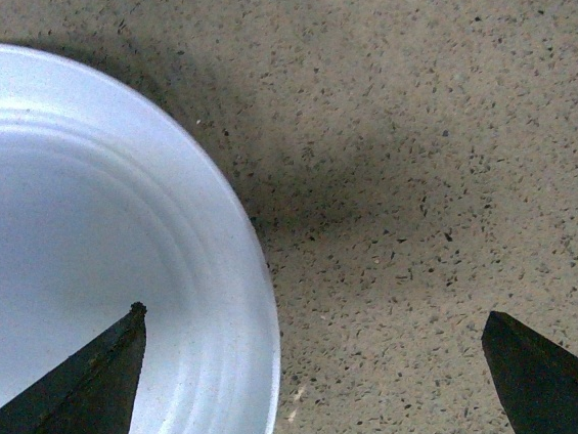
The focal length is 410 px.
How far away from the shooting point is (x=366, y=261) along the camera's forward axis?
16.6cm

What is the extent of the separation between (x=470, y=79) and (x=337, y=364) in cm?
13.5

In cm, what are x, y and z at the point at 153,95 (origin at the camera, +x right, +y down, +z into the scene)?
(-5.7, -5.1, 17.1)

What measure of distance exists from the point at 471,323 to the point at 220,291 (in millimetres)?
102

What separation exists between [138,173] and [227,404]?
0.09 metres

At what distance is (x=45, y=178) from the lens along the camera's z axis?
15.3 centimetres

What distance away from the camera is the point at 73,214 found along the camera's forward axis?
0.15m

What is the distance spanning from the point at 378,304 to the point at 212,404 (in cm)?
7.4

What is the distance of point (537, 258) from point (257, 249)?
4.70 inches

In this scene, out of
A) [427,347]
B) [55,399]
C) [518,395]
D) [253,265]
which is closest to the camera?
[55,399]

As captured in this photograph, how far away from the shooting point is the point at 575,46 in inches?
7.42

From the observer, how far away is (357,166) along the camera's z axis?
0.17m

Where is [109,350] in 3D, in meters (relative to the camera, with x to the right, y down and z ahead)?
(-0.036, 0.027, 0.079)

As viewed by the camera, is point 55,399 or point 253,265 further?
point 253,265

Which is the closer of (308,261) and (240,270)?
(240,270)

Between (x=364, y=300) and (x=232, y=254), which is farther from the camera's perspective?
(x=364, y=300)

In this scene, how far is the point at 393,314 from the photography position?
16.4cm

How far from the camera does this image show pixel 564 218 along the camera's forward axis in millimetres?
175

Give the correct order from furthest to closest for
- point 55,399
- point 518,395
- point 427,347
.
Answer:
point 427,347 > point 518,395 > point 55,399

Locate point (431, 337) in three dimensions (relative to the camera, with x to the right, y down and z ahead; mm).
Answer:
(57, 48, 163)

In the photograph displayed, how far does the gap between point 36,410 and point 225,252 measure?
0.08 metres

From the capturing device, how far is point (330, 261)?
16.5 centimetres

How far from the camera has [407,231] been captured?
0.554 feet
